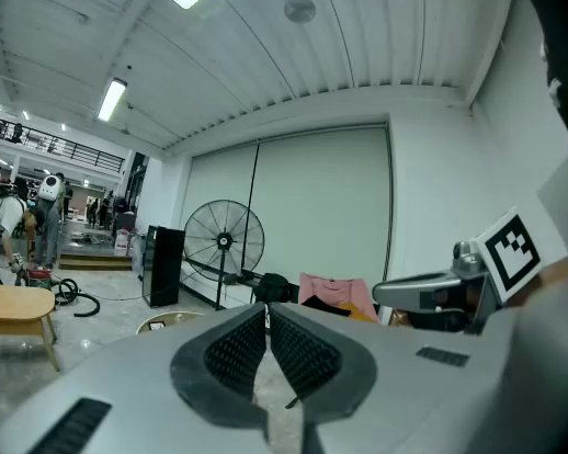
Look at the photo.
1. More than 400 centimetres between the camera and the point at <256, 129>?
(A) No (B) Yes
(A) No
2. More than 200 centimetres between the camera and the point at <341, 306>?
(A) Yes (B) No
(B) No
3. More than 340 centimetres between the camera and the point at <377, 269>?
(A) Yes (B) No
(B) No
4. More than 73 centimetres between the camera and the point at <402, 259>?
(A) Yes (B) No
(A) Yes
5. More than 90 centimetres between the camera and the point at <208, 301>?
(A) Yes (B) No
(A) Yes
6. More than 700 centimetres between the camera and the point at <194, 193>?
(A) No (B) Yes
(A) No
